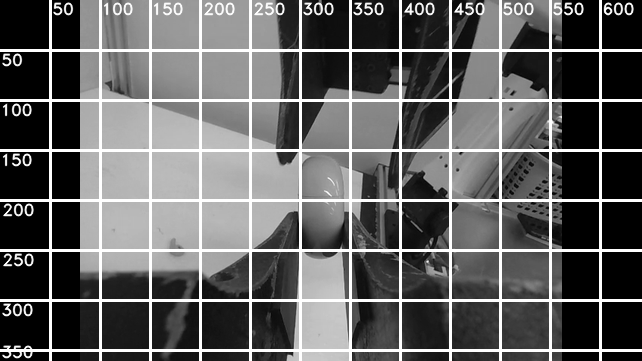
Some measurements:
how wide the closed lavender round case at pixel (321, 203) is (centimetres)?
1.9cm

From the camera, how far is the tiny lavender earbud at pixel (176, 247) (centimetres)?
40.6cm

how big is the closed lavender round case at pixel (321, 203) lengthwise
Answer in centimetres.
4.4cm

